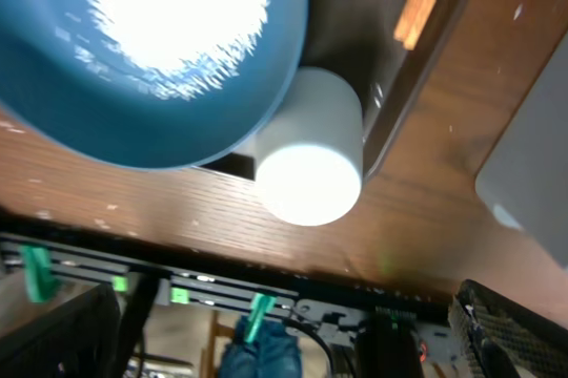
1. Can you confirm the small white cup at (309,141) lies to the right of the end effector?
yes
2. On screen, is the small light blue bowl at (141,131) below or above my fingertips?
above
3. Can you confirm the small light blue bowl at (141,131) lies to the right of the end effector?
no
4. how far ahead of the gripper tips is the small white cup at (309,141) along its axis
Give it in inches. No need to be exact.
4 inches
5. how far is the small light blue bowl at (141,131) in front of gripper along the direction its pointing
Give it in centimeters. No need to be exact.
16 centimeters
